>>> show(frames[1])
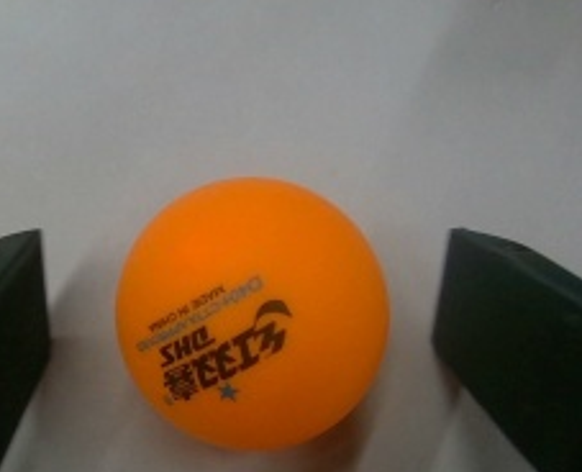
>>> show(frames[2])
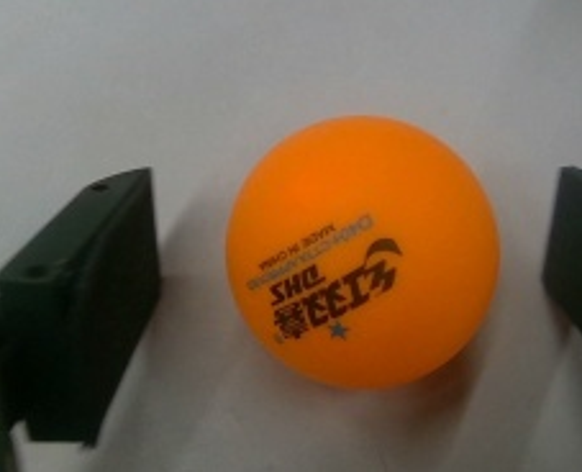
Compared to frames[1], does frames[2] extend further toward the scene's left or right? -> Left
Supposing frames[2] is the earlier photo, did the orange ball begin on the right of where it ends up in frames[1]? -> Yes
